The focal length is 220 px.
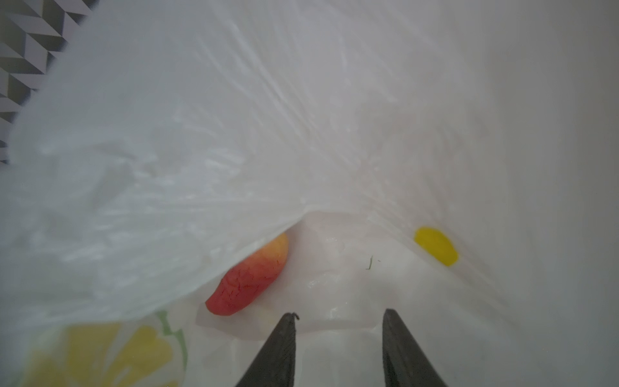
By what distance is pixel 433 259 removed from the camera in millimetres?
159

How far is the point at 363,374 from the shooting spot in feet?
0.437

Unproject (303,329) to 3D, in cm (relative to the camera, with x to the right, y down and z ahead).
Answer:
(-0.8, 8.6, 15.0)

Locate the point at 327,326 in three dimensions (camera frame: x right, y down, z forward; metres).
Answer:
(0.009, 0.083, 0.150)

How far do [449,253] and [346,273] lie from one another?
0.251 ft

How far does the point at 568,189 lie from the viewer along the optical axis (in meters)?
0.161

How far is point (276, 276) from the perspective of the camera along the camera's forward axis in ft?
0.546

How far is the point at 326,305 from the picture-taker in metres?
0.156

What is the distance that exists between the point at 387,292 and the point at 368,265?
2.1 cm

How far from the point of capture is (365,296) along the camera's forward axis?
0.509 ft

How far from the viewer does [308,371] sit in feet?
0.453

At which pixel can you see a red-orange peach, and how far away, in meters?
(249, 280), 0.159 meters

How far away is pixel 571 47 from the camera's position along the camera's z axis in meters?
0.220

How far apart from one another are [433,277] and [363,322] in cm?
5.8

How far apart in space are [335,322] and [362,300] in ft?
0.078
